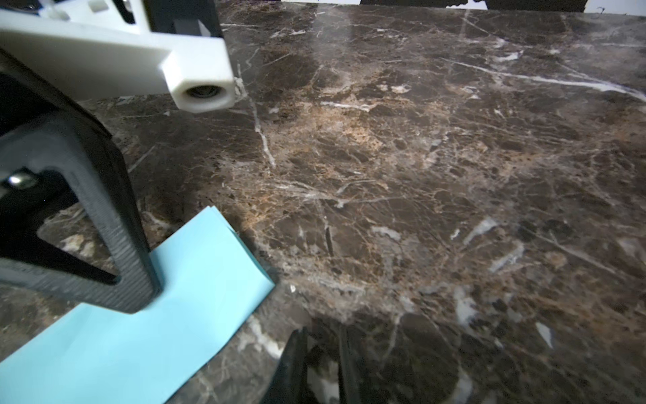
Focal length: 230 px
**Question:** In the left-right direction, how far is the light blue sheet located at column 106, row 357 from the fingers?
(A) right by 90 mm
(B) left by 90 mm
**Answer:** (B)

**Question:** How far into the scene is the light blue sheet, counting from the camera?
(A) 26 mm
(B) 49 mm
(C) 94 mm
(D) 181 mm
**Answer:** (C)

